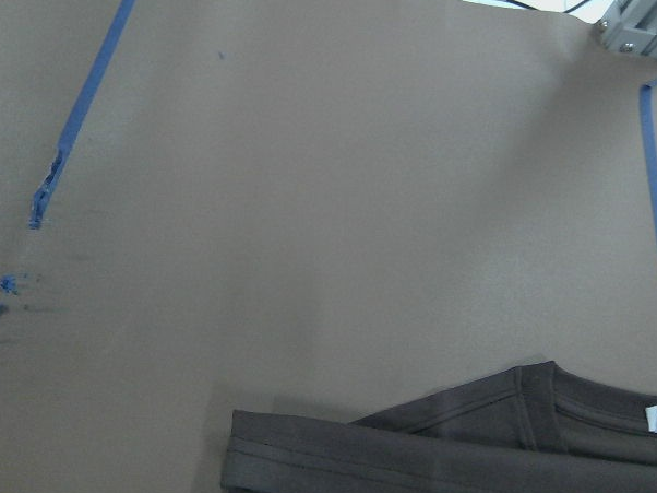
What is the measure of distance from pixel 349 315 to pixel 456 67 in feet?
0.700

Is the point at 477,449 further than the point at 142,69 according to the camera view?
No

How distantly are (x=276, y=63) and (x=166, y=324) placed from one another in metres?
0.201

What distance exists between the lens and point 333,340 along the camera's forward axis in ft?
0.946

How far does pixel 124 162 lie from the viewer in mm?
322

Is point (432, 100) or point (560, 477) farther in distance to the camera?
point (432, 100)

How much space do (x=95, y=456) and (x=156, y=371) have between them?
49 millimetres

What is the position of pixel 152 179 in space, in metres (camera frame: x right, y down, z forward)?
(-0.110, -0.042, 0.319)

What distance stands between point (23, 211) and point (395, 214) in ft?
0.739

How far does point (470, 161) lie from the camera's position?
0.349 metres

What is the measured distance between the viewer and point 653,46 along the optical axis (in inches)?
15.43

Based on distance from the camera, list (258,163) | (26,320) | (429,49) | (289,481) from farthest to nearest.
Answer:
(429,49)
(258,163)
(26,320)
(289,481)

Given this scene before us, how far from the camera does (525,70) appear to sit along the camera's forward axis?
0.388m

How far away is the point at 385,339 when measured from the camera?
0.291m

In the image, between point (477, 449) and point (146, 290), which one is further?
point (146, 290)

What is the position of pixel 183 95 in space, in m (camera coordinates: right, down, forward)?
(-0.099, -0.103, 0.347)

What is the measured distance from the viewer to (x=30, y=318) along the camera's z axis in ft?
0.908

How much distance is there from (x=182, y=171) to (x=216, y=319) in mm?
101

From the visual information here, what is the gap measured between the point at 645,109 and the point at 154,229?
36.6 cm

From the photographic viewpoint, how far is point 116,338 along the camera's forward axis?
27.7 centimetres

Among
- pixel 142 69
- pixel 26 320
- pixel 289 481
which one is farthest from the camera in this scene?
pixel 142 69

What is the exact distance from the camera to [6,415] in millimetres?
256

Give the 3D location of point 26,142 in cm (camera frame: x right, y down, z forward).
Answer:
(-19.0, -6.5, 32.1)
